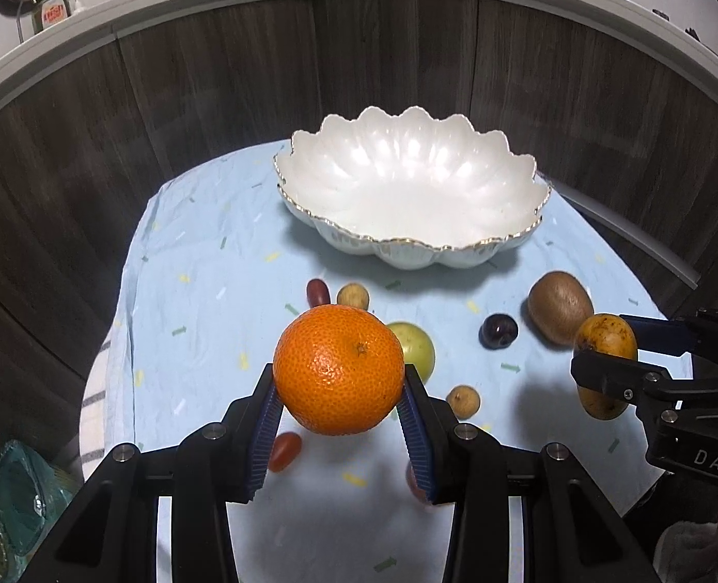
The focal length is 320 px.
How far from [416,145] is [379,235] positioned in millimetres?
172

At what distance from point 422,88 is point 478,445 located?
0.640 meters

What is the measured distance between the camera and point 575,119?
0.381 metres

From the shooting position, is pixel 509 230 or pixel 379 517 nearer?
pixel 379 517

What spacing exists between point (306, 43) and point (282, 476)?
2.555 ft

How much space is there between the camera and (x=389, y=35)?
0.472 m

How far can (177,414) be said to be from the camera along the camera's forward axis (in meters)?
0.195

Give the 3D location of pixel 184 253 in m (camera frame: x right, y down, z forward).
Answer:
(-0.185, -0.040, 0.299)

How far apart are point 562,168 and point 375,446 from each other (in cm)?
55.4

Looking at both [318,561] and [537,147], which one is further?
[537,147]

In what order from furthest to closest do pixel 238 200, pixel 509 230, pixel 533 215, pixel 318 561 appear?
pixel 238 200 → pixel 509 230 → pixel 533 215 → pixel 318 561

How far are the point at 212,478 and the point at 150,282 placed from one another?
0.289 m

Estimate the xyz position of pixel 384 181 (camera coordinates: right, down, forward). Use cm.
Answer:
(3.2, -13.5, 37.5)

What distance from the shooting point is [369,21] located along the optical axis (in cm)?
46.5

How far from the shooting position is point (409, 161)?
391mm

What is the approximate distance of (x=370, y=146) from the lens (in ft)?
1.266

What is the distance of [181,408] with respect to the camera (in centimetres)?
19.8

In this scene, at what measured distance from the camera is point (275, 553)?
139mm

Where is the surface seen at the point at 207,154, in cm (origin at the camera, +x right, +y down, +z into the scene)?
(-28.9, -26.7, 52.6)

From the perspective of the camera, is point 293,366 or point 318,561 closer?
point 293,366

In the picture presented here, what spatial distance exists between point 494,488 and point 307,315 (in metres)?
0.076

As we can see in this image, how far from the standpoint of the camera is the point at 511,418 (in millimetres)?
196

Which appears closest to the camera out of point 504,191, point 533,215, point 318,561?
point 318,561
